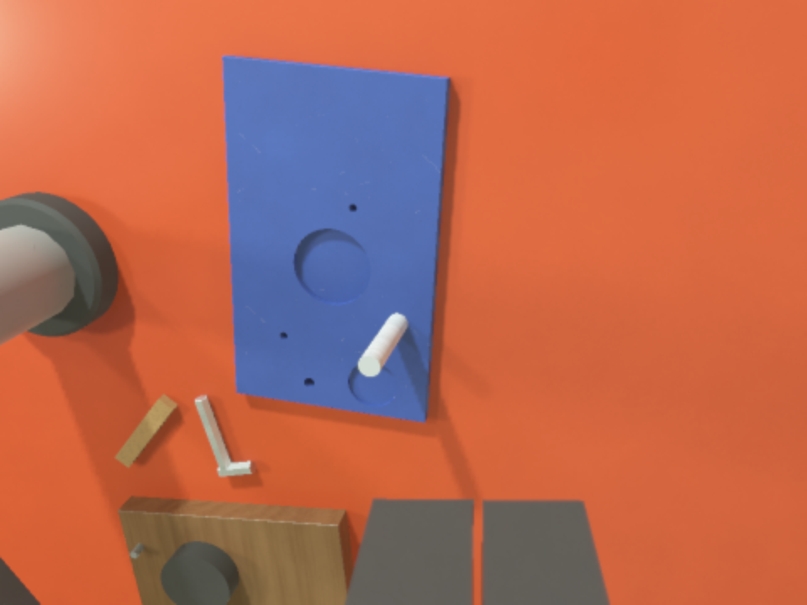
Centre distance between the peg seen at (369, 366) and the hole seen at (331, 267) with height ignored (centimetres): 5.0
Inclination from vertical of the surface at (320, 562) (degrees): 90
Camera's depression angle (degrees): 64
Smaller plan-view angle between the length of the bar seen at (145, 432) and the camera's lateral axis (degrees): 52
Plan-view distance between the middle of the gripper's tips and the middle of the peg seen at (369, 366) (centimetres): 14.4
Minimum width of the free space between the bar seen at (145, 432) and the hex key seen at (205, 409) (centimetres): 1.7
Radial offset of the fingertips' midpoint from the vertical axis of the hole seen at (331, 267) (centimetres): 15.4
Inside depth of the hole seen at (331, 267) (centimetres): 0.5
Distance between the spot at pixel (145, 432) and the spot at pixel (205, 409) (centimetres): 5.2
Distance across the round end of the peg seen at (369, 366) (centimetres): 1.2
